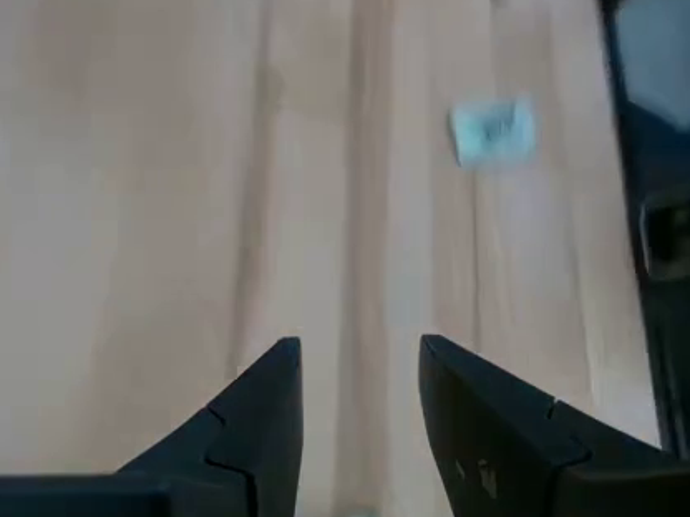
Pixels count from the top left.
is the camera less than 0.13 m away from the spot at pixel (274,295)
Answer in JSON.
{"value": false}
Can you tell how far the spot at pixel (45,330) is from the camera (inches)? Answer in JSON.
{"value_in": 7.0}
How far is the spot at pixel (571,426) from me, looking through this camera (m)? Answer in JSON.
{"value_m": 0.069}
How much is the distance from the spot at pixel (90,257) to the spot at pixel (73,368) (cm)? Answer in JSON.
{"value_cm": 4.1}
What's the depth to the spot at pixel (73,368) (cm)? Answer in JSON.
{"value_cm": 17.9}
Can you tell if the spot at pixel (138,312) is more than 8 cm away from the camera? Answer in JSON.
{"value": true}
